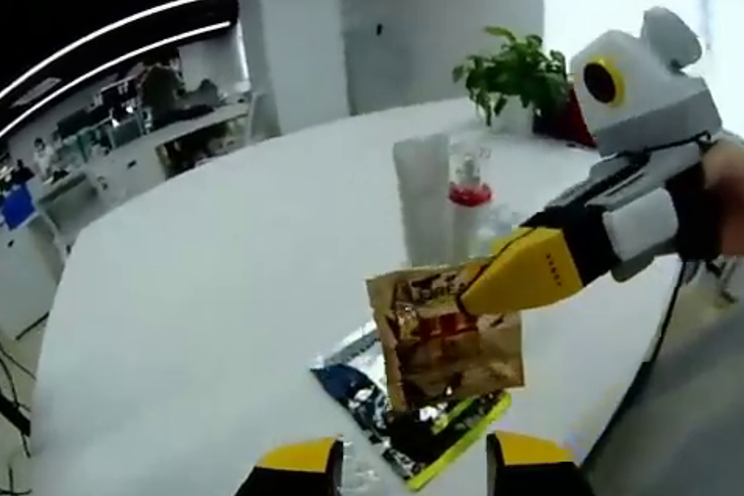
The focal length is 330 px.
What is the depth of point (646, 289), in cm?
35.4
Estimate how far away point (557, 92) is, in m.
0.740
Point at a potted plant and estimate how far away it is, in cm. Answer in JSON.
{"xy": [527, 75], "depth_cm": 74.9}
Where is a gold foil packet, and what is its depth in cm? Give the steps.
Pixel: (443, 353)
Edges: (383, 345), (518, 318)
Size in the image = sqrt((518 - 383)^2 + (345 - 318)^2) = 138 px
Physical size ≈ 5.8 cm
Depth = focal length * physical size / size in the image = 330 * 5.8 / 138 = 13.9 cm
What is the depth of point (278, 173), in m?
0.735
